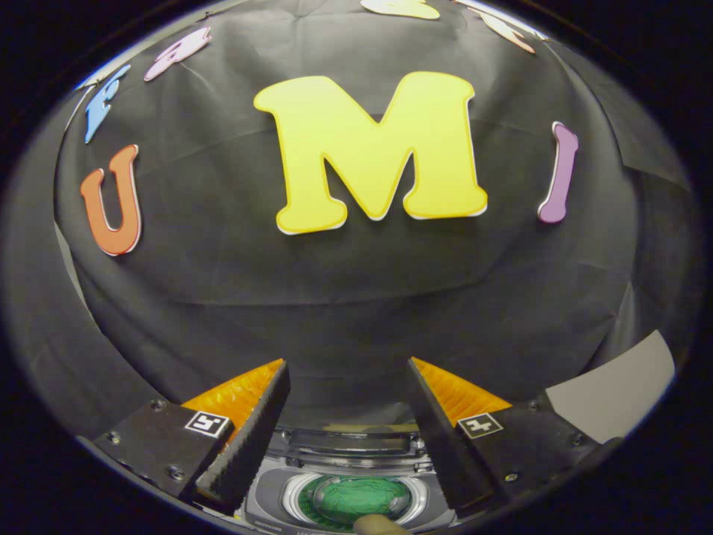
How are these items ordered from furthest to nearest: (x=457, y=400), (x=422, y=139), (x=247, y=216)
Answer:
(x=247, y=216) → (x=422, y=139) → (x=457, y=400)

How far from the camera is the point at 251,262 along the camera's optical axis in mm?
420

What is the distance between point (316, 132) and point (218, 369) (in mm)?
740

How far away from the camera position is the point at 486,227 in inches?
15.75

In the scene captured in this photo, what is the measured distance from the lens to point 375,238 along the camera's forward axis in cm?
40.5

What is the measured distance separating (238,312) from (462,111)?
635 mm

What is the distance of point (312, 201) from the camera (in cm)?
36.7

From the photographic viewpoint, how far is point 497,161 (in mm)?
336

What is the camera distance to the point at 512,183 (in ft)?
1.170

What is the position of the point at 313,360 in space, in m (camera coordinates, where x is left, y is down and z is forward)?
(0.105, 0.258, 0.535)

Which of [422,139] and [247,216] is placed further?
[247,216]

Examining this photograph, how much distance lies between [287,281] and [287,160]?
250 millimetres

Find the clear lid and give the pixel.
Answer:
(347,440)

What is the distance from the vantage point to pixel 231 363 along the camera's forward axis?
0.555 m

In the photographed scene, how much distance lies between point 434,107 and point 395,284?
37.9 cm

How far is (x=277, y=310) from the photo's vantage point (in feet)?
1.545

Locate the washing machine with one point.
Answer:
[347,493]

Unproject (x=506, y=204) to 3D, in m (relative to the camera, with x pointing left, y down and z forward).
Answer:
(-0.290, -0.139, 0.379)

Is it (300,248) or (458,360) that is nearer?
(300,248)
